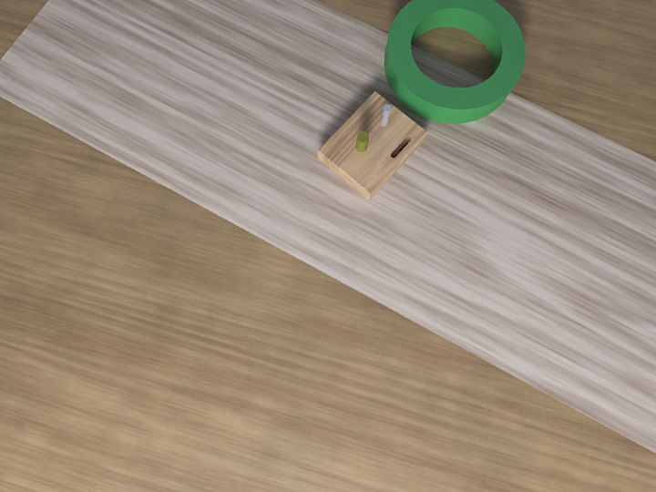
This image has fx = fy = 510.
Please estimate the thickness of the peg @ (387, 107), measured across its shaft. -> 6 millimetres.
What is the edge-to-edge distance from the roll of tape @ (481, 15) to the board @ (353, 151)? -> 14 millimetres.
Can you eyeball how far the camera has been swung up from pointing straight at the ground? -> 14°.
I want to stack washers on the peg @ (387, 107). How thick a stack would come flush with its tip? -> 25 millimetres.
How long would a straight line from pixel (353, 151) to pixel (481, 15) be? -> 163 millimetres.
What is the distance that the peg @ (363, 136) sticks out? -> 18 millimetres.
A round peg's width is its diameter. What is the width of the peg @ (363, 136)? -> 9 millimetres.
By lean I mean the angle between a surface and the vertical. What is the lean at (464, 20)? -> 0°.
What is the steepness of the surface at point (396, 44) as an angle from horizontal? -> 0°.
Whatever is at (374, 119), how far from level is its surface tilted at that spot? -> 0°.
